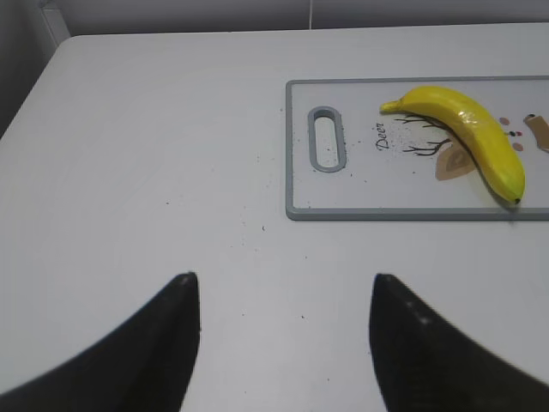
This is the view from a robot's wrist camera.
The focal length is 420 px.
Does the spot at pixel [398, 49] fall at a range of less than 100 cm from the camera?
yes
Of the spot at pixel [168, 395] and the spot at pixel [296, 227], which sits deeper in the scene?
spot at pixel [296, 227]
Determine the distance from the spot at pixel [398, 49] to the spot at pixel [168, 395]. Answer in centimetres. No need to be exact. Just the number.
60
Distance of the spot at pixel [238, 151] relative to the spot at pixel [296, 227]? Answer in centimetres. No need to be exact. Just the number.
12
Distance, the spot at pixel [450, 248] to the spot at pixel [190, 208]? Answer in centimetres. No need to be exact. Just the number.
25
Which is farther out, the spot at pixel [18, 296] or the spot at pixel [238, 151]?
spot at pixel [238, 151]
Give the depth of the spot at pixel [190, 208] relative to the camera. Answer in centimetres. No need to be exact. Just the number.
43
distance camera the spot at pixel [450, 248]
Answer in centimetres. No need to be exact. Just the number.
39
